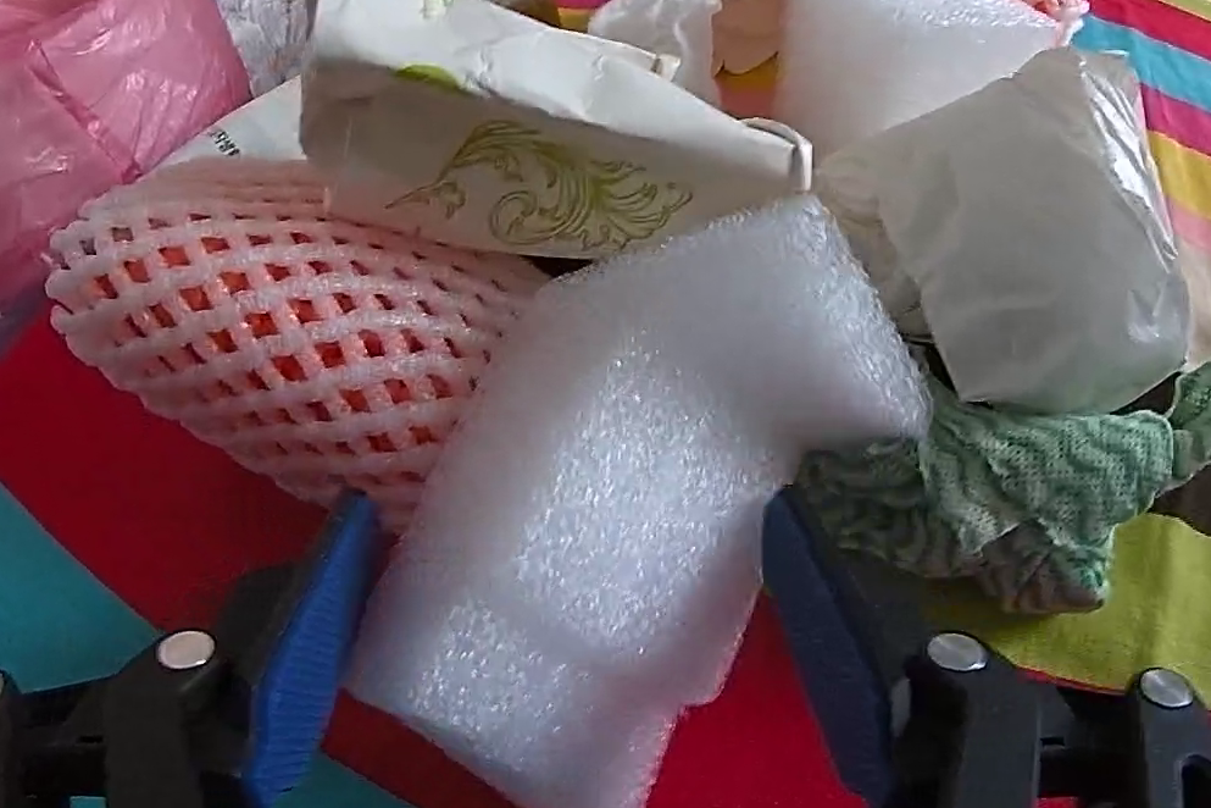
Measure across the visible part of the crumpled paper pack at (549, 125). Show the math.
Actual size ≈ 4.2 cm
Opposite edges: (516, 253), (573, 33)
Apparent size = √((573 − 516)² + (253 − 33)²) = 227 px
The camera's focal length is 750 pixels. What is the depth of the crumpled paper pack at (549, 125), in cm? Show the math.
Depth = focal length × actual size / apparent size = 750 × 4.2 / 227 = 13.9 cm
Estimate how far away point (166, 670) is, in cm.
6.8
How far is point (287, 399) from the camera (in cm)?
12.6
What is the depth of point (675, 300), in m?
0.11
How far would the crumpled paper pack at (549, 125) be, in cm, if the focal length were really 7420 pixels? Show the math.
Depth = focal length × actual size / apparent size = 7420 × 4.2 / 227 = 137.3 cm
